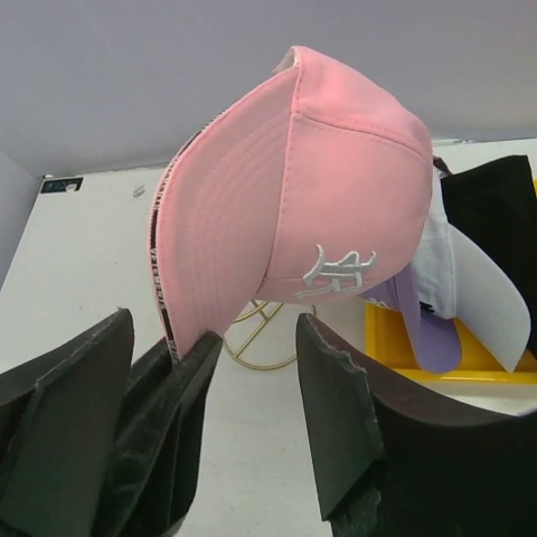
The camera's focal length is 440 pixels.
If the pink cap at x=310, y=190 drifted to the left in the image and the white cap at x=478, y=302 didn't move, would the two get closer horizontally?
no
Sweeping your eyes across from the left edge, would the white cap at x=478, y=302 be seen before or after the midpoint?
after
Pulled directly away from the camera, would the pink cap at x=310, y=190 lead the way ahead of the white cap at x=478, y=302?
no
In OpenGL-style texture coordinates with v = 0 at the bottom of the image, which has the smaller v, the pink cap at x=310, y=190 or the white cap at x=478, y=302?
the white cap
